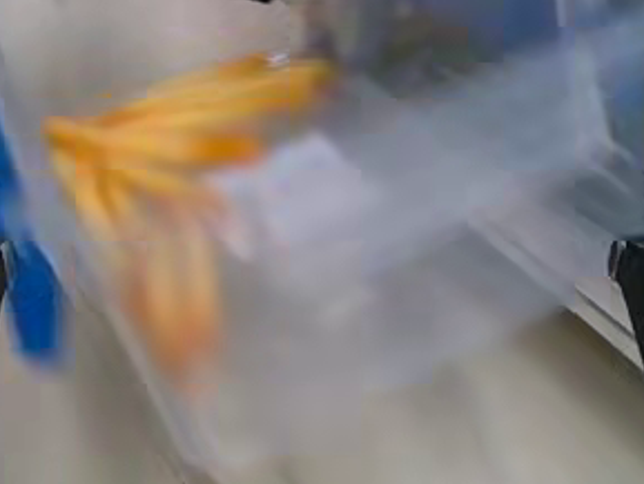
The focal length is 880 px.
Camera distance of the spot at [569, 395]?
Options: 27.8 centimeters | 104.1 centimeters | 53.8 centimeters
27.8 centimeters
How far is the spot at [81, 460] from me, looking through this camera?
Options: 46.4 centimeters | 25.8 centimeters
25.8 centimeters
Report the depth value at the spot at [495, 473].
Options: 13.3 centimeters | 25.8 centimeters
25.8 centimeters
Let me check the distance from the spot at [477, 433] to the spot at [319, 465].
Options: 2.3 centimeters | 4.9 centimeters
4.9 centimeters
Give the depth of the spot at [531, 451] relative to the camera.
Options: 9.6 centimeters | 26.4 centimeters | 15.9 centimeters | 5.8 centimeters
26.4 centimeters
